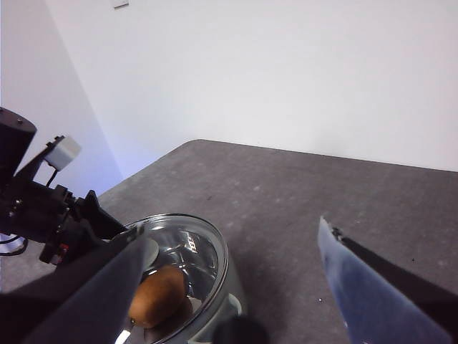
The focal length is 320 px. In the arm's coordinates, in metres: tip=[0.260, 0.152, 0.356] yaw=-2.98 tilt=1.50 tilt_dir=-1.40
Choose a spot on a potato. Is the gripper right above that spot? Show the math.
Potato: pixel (157, 296)
Where the gripper would land: below the image
Offset right in the image ≈ -0.136 m
Offset up in the image ≈ 0.209 m
Image right, in the arm's axes = (cos(yaw), sin(yaw)) = (cos(-2.98), sin(-2.98)) = (-0.987, -0.161)
Image up, in the arm's axes = (-sin(yaw), cos(yaw)) = (0.161, -0.987)
Move = offset right × image right + offset up × image up = -0.136 × (-0.987, -0.161) + 0.209 × (0.161, -0.987) = (0.168, -0.184) m
Target = tip + move = (0.260, 0.152) + (0.168, -0.184) = (0.428, -0.032) m
Distance to move = √(0.168² + (-0.184)²) = 0.249 m
Lined up (within 0.02 m)? 0.249 ≥ 0.02, so no
